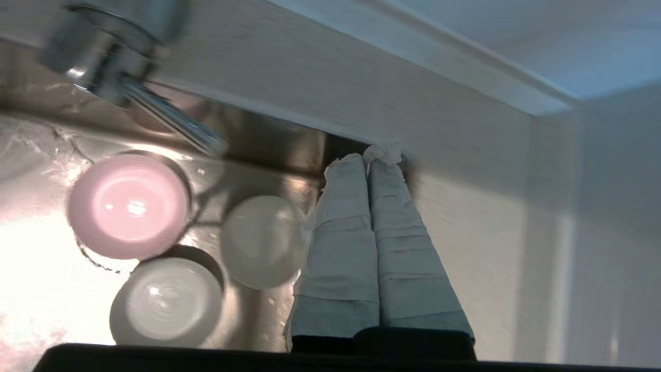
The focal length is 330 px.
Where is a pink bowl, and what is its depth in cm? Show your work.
Pixel: (127, 211)
Endpoints: (128, 154), (128, 258)
Apparent size = 258 - 154 = 104 px
Real size: about 12.5 cm
Depth = focal length * real size / apparent size = 330 * 12.5 / 104 = 39.7 cm
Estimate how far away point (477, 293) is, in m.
0.350
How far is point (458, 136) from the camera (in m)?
0.362
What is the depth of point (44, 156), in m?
0.382
